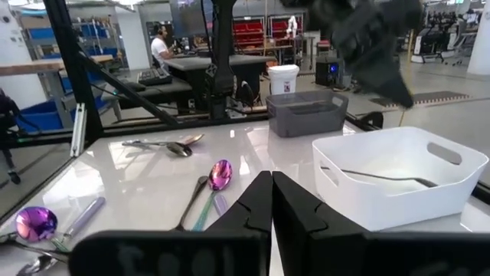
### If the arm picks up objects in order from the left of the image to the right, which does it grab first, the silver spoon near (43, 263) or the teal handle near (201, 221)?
the silver spoon

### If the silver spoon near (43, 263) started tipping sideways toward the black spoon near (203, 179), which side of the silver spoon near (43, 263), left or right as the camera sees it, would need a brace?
right

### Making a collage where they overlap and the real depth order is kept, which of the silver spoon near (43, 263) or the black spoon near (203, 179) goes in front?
the silver spoon

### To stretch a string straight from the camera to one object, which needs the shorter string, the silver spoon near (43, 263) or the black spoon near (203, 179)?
the silver spoon

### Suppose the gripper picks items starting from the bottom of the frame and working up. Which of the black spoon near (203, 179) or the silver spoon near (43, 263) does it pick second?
the black spoon

